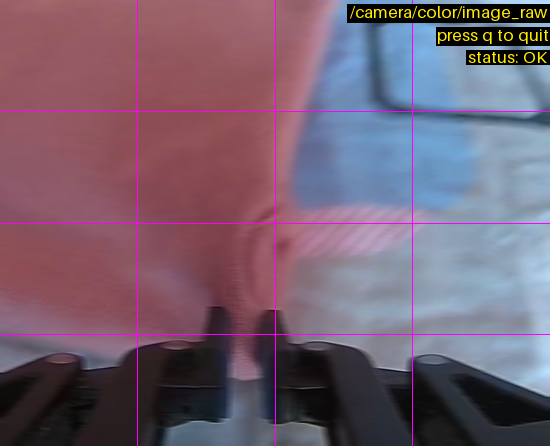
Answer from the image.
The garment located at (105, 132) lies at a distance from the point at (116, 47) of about 0.071 m.
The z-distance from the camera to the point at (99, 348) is 0.153 m.
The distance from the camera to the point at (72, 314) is 0.157 m.
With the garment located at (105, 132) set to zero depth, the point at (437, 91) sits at 0.071 m.
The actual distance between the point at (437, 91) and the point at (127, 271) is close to 0.196 m.
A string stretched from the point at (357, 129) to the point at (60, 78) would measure 0.149 m.
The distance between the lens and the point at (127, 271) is 0.165 m.
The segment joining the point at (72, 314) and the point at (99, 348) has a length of 0.015 m.
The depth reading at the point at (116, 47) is 0.248 m.
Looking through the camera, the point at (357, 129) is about 0.254 m away.
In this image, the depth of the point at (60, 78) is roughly 0.233 m.
